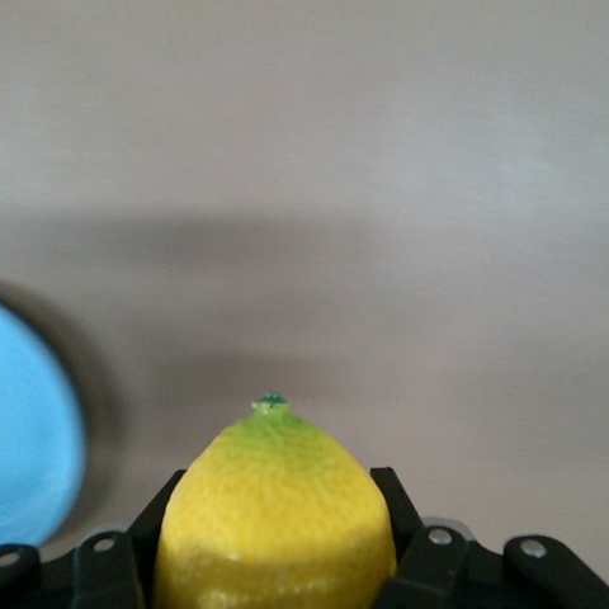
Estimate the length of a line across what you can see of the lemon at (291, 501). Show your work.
Actual size ≈ 5.1 cm
Opposite edges: (169, 501), (383, 501)
Size in the image = 383 - 169 = 214 px
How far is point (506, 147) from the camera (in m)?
0.280
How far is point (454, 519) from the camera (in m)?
0.327
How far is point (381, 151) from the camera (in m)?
0.284
